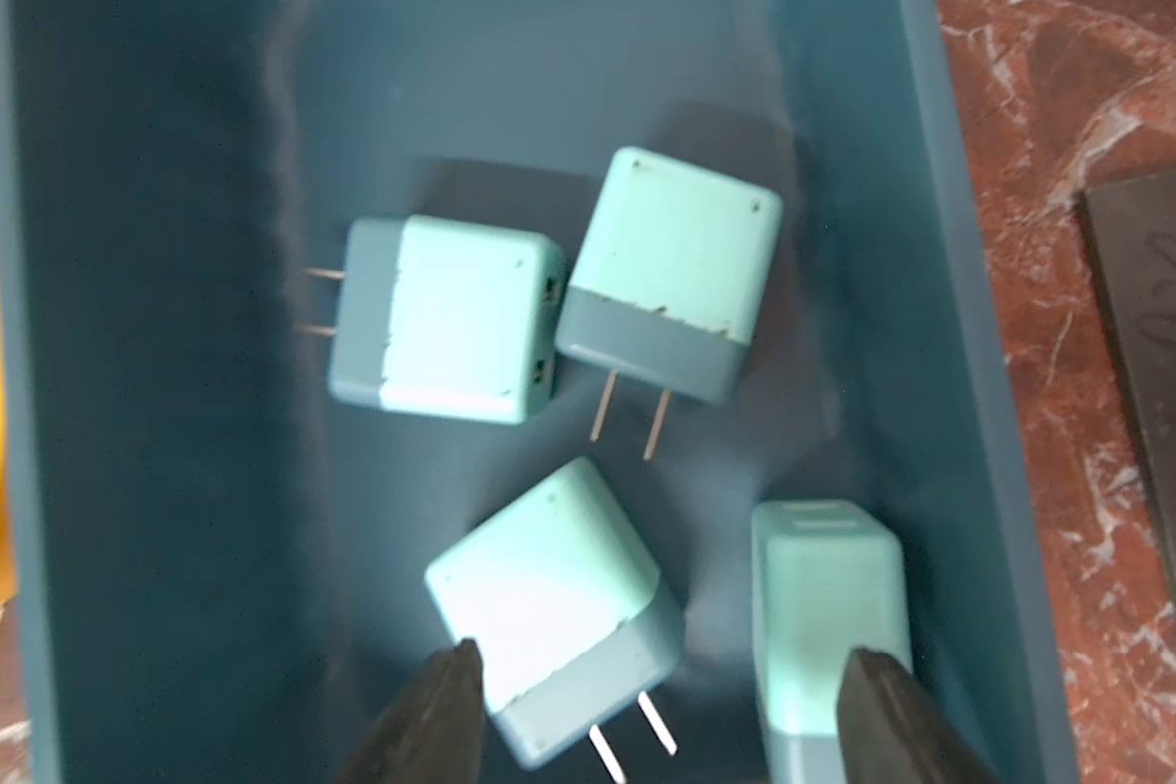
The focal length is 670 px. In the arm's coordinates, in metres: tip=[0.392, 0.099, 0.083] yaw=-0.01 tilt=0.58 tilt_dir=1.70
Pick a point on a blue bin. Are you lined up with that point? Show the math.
Blue bin: pixel (136, 212)
Spot straight below the gripper: (685, 549)
Offset right in the image ≈ -0.115 m
Offset up in the image ≈ 0.070 m
Image right, in the arm's axes = (cos(yaw), sin(yaw)) = (cos(-0.01), sin(-0.01)) = (1.000, -0.010)
Image up, in the arm's axes = (-sin(yaw), cos(yaw)) = (0.010, 1.000)
Move = offset right × image right + offset up × image up = -0.115 × (1.000, -0.010) + 0.070 × (0.010, 1.000) = (-0.114, 0.071) m
Goal = tip + move = (0.392, 0.099) + (-0.114, 0.071) = (0.278, 0.170) m
Distance to move = √((-0.114)² + 0.071²) = 0.134 m
Lined up (within 0.02 m)? 0.134 ≥ 0.02, so no
